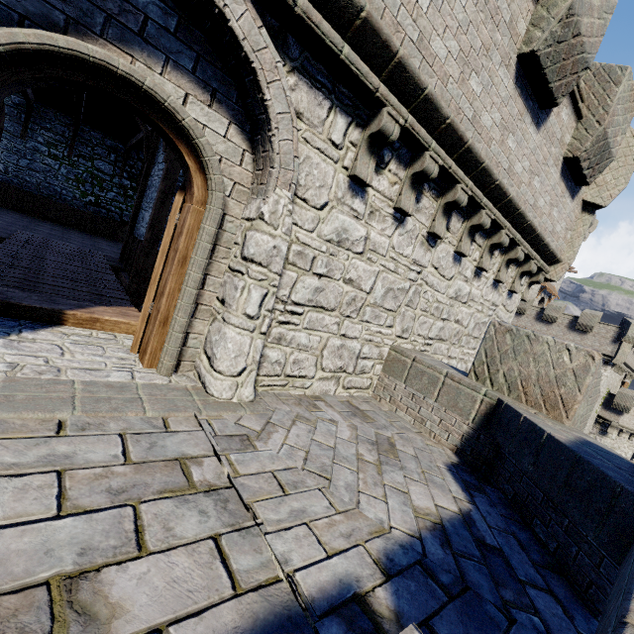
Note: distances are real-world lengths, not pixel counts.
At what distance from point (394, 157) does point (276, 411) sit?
384 cm

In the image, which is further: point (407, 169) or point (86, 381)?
point (407, 169)

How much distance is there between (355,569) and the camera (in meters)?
2.07

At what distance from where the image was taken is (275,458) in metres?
2.96

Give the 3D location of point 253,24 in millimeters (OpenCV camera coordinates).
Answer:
(-576, -2640, 2859)

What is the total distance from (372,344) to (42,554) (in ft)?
15.1

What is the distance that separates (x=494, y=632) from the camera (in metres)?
1.98

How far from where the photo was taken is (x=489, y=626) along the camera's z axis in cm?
201

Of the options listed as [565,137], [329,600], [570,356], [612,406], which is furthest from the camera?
[612,406]

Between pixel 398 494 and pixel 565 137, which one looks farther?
pixel 565 137

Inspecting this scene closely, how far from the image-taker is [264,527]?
2.15 metres

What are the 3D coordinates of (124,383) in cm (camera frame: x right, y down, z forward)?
(-198, 69, 326)

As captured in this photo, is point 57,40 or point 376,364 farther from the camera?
point 376,364

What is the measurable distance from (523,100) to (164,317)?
657cm

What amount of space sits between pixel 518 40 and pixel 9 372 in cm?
764

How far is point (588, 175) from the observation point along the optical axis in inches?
282

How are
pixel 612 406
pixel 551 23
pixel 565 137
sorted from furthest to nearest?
1. pixel 612 406
2. pixel 565 137
3. pixel 551 23

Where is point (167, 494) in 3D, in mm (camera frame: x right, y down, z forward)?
(-1007, 1201, 2141)

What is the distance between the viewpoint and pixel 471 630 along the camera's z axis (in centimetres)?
194

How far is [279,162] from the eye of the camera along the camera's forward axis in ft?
11.1

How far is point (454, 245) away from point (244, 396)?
187 inches

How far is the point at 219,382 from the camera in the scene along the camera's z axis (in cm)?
364

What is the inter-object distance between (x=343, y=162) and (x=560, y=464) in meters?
4.00
